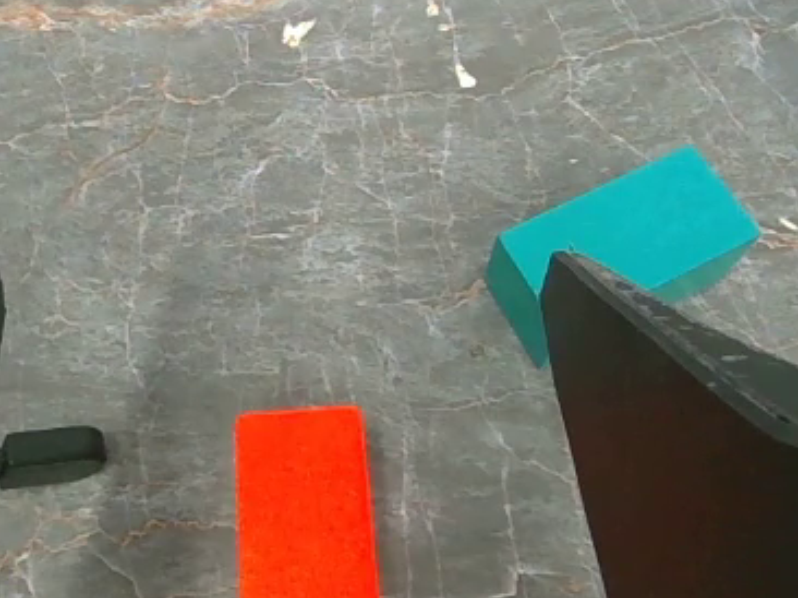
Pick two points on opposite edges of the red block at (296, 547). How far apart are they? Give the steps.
Real size: about 2.5 cm
Endpoints: (238, 550), (376, 544)
Apparent size = sqrt((376 - 238)^2 + (550 - 544)^2) = 138 px
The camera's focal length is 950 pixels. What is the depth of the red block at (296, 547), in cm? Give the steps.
Depth = focal length * real size / apparent size = 950 * 2.5 / 138 = 17.2 cm
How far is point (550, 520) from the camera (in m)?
0.195
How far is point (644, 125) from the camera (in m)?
0.240
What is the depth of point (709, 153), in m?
0.235
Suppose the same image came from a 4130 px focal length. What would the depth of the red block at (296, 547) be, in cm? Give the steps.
Depth = focal length * real size / apparent size = 4130 * 2.5 / 138 = 74.8 cm
